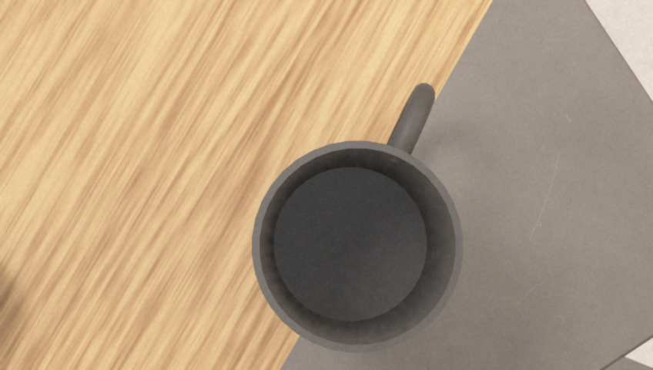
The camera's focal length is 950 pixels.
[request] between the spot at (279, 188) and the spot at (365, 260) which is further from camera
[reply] The spot at (365, 260)
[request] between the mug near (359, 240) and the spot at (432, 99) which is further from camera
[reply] The mug near (359, 240)
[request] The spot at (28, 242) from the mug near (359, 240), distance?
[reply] 16.6 cm
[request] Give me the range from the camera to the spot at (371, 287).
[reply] 47.0 cm
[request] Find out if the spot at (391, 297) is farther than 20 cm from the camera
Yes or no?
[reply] Yes
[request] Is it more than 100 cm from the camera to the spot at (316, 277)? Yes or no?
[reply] No
